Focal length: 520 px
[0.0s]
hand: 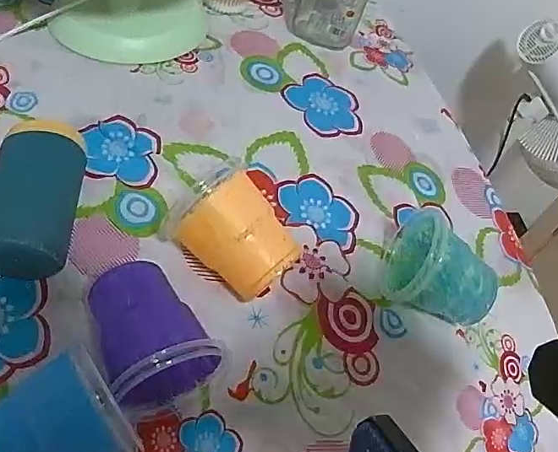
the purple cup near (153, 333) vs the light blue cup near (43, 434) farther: The purple cup.
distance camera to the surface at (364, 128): 53 centimetres.
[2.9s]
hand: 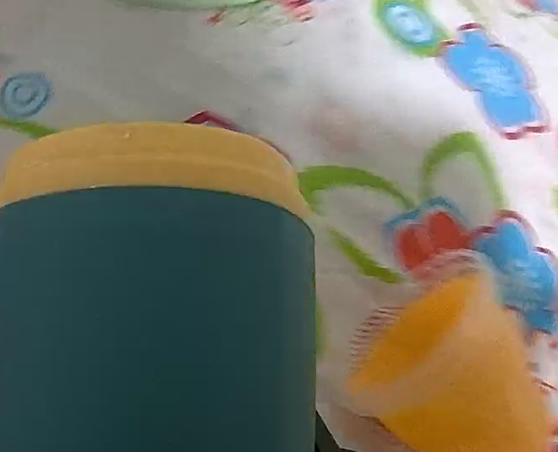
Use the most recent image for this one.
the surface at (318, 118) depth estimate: 27 centimetres.
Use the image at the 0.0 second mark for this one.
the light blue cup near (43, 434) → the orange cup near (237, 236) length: 17 centimetres.
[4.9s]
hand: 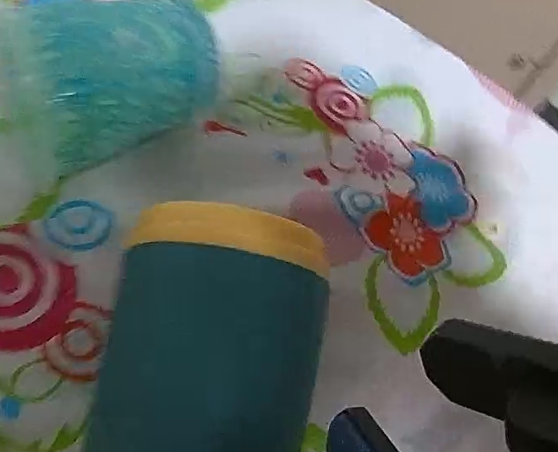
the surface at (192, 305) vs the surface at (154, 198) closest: The surface at (192, 305).
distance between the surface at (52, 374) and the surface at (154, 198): 8 centimetres.
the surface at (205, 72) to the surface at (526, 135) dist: 19 centimetres.
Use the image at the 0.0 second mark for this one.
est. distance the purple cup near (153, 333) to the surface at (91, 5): 39 centimetres.
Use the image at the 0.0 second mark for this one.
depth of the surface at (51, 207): 32 centimetres.
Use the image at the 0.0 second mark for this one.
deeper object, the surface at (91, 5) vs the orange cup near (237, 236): The surface at (91, 5).
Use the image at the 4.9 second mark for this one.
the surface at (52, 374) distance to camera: 17 centimetres.
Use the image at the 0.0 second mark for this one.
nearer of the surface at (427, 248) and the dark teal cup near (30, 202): The dark teal cup near (30, 202).
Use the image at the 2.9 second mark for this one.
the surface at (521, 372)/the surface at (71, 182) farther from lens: The surface at (521, 372).
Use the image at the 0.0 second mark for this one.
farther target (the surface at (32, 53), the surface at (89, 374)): The surface at (32, 53).
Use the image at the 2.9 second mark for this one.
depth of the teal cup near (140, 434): 7 centimetres.
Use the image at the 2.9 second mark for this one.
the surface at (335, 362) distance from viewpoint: 22 centimetres.
